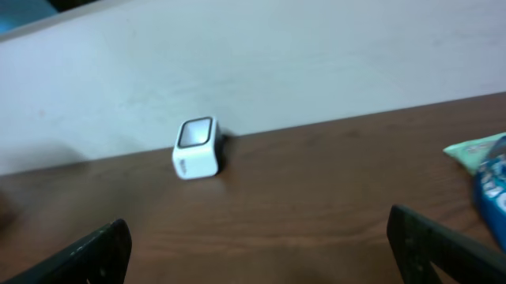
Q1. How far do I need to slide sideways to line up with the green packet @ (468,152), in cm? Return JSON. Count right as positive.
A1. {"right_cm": 31.5}

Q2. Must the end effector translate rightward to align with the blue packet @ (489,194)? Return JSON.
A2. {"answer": true}

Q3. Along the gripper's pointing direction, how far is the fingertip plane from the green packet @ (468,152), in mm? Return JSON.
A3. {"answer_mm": 260}

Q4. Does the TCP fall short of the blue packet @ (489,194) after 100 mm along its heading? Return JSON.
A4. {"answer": true}

